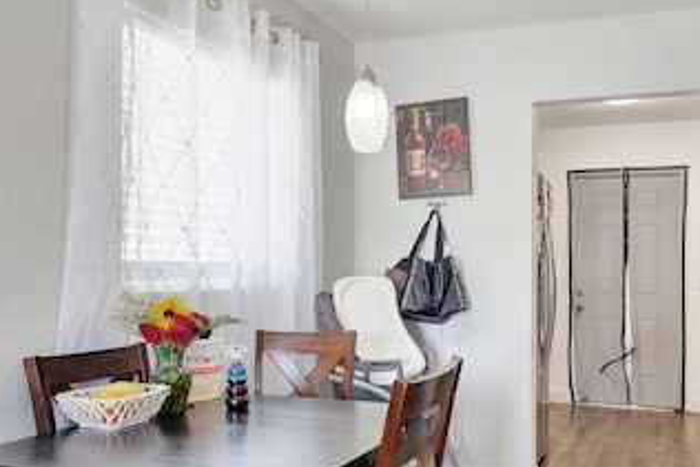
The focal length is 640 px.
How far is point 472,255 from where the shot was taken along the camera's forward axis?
10.8ft

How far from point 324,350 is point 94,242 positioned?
2.75ft

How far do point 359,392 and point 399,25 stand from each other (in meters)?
1.85

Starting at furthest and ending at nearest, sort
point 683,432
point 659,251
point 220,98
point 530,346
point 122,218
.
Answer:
1. point 659,251
2. point 683,432
3. point 530,346
4. point 220,98
5. point 122,218

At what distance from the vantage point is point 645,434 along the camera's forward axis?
414 cm

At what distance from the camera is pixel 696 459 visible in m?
3.54

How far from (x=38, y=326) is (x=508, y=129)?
224cm

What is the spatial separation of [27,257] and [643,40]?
2666mm

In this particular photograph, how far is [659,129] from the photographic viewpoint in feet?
16.1

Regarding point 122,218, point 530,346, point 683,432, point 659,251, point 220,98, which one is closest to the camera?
point 122,218

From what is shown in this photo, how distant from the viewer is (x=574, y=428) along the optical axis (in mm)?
4407

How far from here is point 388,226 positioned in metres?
3.53

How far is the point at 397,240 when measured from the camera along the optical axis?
3.50 metres

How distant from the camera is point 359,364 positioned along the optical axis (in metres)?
2.93

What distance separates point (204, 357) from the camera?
229cm

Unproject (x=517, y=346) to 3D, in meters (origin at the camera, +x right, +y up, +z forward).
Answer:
(0.86, -0.58, 3.14)

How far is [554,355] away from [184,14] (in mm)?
4078

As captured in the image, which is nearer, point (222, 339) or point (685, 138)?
point (222, 339)

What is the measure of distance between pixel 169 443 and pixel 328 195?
1927 mm

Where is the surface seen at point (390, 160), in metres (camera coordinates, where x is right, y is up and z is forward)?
(0.24, 0.39, 3.52)

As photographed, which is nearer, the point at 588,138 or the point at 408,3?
the point at 408,3

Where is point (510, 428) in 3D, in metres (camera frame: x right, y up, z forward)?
(0.83, -1.00, 3.14)

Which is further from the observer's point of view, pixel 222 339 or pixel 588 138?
pixel 588 138
